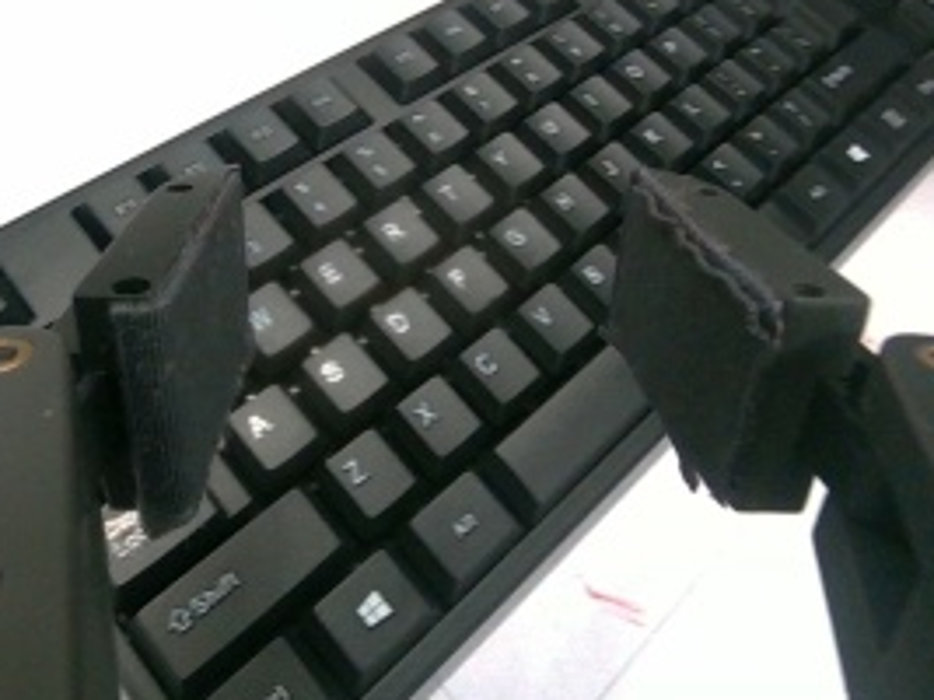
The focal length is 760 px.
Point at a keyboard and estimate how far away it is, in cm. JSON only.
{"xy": [760, 40], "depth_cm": 23.3}
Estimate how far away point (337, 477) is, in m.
0.15
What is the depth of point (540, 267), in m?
0.18
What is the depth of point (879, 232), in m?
0.23
